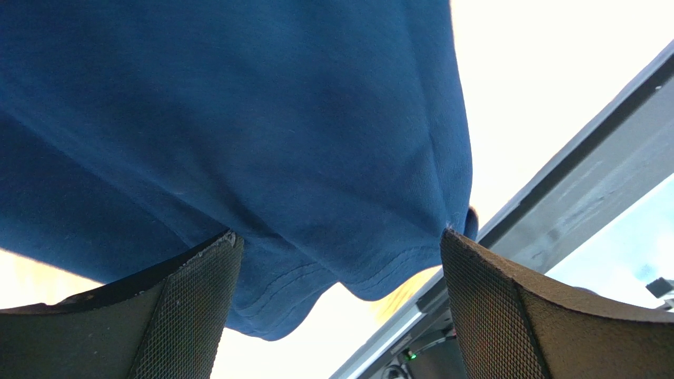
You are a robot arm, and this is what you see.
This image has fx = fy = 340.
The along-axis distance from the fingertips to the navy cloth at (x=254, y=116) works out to 1.4 centimeters.
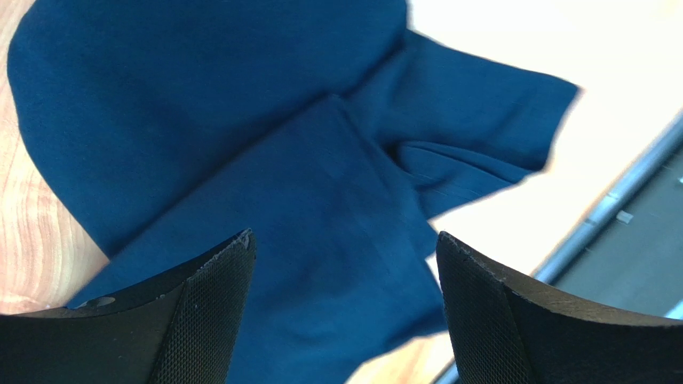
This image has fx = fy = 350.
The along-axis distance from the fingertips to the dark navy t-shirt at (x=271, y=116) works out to 5.2 centimeters.
